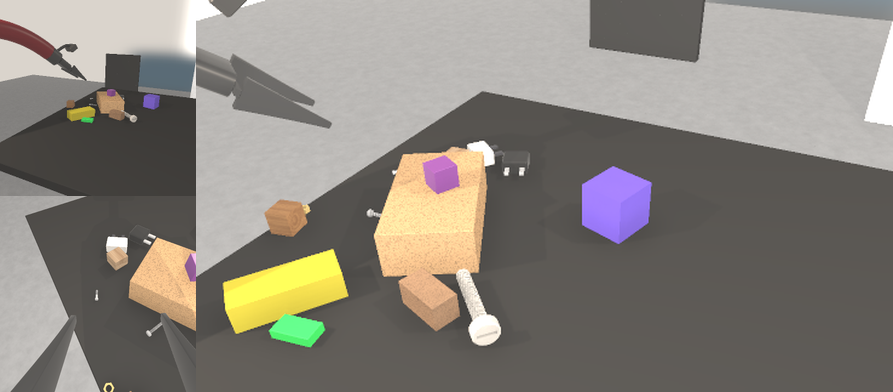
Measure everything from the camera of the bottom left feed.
The fingertips would draw even with the plug at <140, 235> after a forward move of 25.3 cm.
Relative to where the jaws point in the wrist view, the bolt at <153, 329> is 8.6 cm down.
The Euclidean distance from the gripper fingertips to the nut is 14.2 cm.
The charger at <116, 243> appears at a camera distance of 36.4 cm.
Taken left-right from the claw, the plug at <140, 235> is located 5.2 cm right.
The end effector points straight at the charger at <116, 243> after shifting 0.1 cm left and 3.6 cm up.
The approach depth from the fingertips to the bolt at <153, 329> is about 10.1 cm.
Seen from the hand camera, aiming at the plug at <140, 235> calls for a shift up.
